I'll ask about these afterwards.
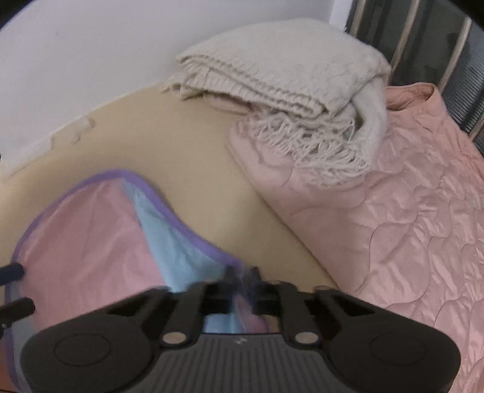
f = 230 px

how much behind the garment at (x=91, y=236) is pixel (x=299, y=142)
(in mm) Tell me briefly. Looks like 51 mm.
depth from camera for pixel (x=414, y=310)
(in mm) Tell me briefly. Around 160 mm.
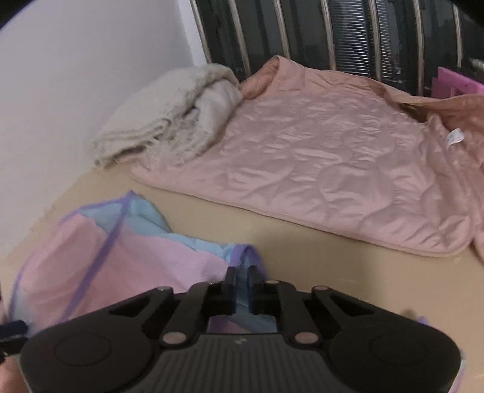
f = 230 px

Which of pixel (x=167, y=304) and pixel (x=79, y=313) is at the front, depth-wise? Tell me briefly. It looks like pixel (x=167, y=304) is nearer.
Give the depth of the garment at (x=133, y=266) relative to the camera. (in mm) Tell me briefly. Roughly 205 mm from the viewpoint.
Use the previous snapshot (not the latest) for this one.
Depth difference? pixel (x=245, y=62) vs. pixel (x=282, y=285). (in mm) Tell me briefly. It's 145 mm deeper.
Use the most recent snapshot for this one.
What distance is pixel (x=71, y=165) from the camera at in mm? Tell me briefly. Approximately 433 mm.
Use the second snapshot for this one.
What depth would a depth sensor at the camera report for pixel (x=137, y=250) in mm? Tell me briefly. It's roughly 217 mm from the lens.
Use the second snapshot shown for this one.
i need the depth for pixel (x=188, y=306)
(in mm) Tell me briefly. The depth is 74 mm.
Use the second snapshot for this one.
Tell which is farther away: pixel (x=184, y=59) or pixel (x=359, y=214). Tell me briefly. Pixel (x=184, y=59) lies farther out.
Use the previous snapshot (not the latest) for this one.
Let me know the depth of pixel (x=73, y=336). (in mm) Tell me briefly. Around 46 mm.
